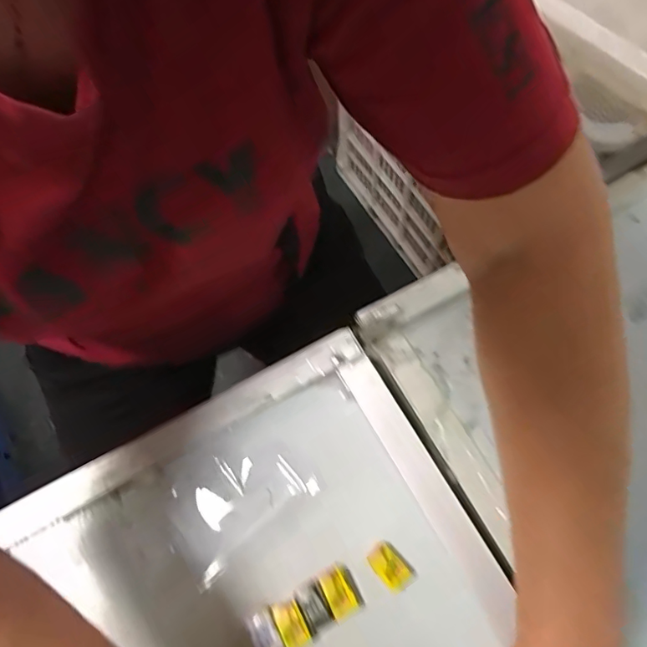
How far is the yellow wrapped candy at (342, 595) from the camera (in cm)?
31.6
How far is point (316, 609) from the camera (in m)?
0.31
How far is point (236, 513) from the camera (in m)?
0.34
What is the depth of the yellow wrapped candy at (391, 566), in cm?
32.1
